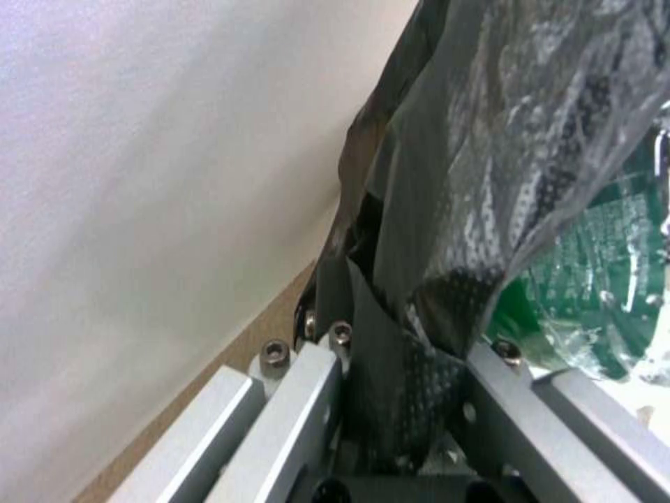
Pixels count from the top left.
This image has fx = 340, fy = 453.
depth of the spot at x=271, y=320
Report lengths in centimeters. 40.2 centimeters
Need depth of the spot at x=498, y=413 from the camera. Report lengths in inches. 2.8 inches
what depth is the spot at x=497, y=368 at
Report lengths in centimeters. 8.1 centimeters
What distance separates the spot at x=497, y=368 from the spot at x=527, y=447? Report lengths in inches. 0.7 inches
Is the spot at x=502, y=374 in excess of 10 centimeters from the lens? No
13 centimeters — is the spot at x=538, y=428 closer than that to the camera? Yes
